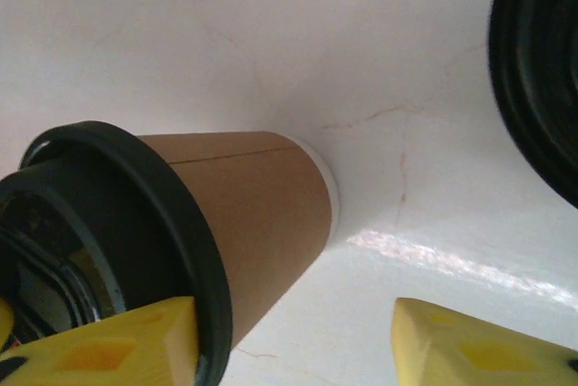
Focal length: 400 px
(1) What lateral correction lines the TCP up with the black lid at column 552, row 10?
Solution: 5.5 centimeters to the right
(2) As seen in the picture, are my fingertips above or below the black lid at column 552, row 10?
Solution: below
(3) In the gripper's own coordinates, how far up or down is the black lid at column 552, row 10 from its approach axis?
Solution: 6.6 centimeters up
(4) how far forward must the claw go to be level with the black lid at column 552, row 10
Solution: 2.4 centimeters
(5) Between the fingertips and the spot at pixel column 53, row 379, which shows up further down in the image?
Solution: the spot at pixel column 53, row 379
